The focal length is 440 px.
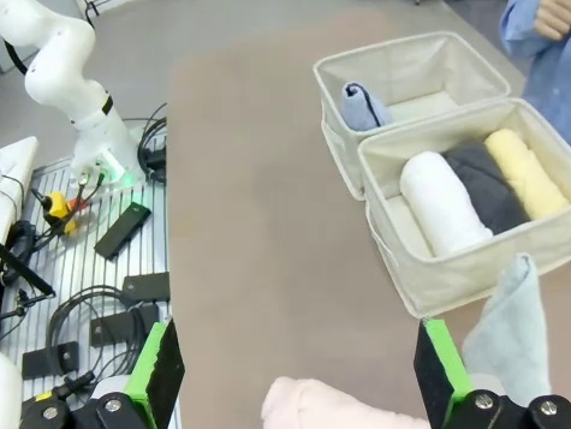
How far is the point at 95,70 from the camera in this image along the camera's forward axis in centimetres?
312.5

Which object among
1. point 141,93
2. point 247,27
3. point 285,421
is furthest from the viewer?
point 247,27

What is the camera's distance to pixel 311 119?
85.1cm

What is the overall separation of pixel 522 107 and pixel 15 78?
4.379 m

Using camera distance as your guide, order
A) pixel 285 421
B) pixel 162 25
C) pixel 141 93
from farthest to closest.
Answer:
pixel 162 25
pixel 141 93
pixel 285 421

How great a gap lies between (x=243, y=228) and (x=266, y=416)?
1.080 feet

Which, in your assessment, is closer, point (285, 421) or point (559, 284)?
point (285, 421)

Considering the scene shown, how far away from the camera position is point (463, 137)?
2.060 feet

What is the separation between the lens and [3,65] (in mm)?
3602

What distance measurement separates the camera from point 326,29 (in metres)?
1.067

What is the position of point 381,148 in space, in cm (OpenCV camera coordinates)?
(13.6, -9.4, 60.4)

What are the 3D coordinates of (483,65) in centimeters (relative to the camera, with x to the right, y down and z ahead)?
(33.7, -25.4, 66.3)

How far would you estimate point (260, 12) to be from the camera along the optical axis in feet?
10.132

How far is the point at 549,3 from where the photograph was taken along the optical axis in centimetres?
51.6

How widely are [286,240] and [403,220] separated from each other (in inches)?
7.25

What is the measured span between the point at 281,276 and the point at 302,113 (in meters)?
0.374

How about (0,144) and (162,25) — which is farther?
(162,25)

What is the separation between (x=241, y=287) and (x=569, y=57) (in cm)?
63.0

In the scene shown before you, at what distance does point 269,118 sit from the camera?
0.880 m

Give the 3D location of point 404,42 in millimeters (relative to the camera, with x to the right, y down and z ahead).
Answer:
(215, -311, 730)

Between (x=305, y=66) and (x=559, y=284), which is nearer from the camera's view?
(x=559, y=284)

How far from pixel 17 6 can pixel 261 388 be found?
2.715ft

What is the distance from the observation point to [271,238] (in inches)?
27.36
